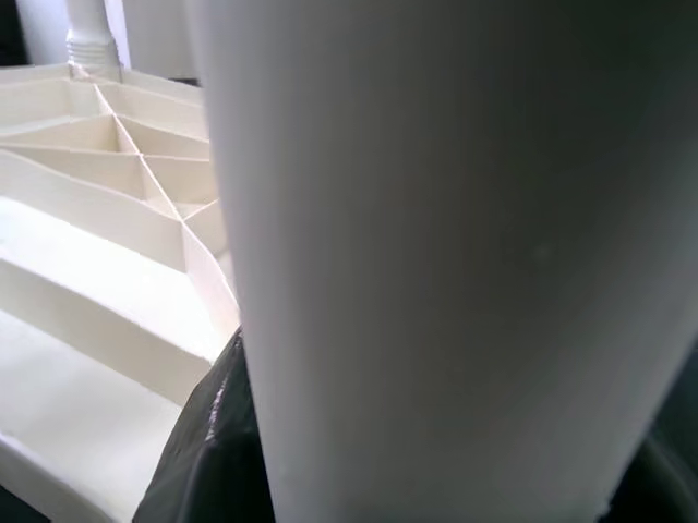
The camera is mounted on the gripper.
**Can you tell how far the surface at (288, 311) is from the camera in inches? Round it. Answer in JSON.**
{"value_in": 2}

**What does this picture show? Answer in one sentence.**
It shows a close-up of a smooth grey tube-like object in front of a ribbed, cream-coloured plastic panel, with some dark material at the bottom.

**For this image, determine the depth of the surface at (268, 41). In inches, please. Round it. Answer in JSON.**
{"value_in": 2}

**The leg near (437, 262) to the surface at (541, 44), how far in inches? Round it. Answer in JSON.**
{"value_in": 1}

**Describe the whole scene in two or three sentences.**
A large, smooth grey cylinder-like object fills most of the view, very close to the camera. To its left is a pale cream plastic piece with raised crisscrossing ribs and a white post at its far end. Dark, wrinkled material shows around the bottom of the grey object.

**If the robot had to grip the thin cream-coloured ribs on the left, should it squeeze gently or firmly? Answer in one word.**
Gently

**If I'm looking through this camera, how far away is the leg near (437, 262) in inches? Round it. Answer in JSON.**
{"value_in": 2}

